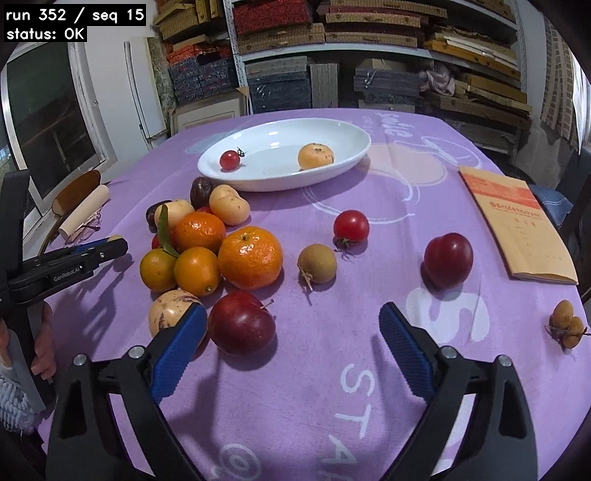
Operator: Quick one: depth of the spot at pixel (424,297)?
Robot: About 14.4 centimetres from the camera.
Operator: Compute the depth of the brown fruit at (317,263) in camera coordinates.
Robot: Its depth is about 15.7 centimetres.
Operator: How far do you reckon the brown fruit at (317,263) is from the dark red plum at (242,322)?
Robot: About 6.7 centimetres apart.
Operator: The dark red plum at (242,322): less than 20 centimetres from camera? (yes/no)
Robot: Yes
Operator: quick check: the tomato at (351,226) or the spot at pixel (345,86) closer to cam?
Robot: That would be the tomato at (351,226).
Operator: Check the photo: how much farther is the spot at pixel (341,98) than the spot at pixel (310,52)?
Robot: 21.3 centimetres, approximately.
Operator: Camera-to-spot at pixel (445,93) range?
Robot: About 89.6 centimetres.
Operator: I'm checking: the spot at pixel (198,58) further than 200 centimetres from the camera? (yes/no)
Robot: No
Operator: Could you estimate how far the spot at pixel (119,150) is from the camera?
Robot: It's about 106.8 centimetres away.
